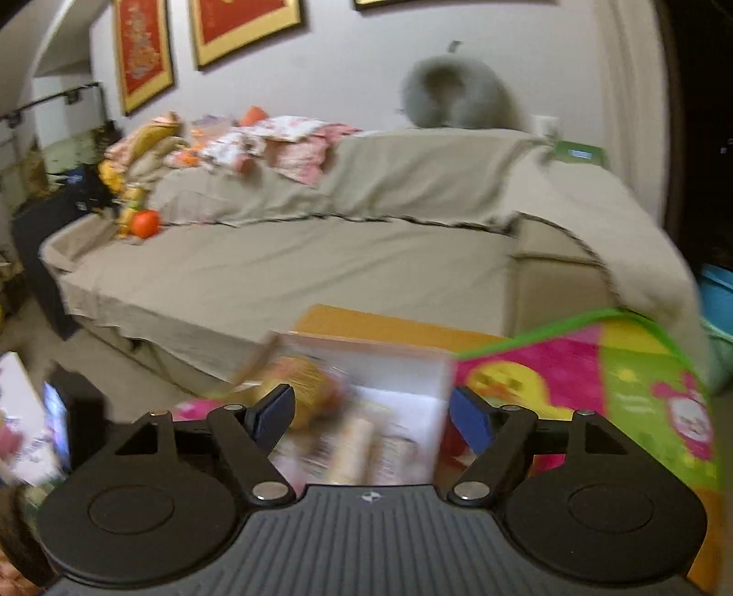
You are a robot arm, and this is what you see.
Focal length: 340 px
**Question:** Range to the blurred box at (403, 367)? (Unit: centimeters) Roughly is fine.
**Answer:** 33cm

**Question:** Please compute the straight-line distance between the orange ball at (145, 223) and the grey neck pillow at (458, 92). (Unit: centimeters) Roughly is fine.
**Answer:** 147cm

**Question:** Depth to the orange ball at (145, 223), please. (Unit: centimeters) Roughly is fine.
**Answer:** 135cm

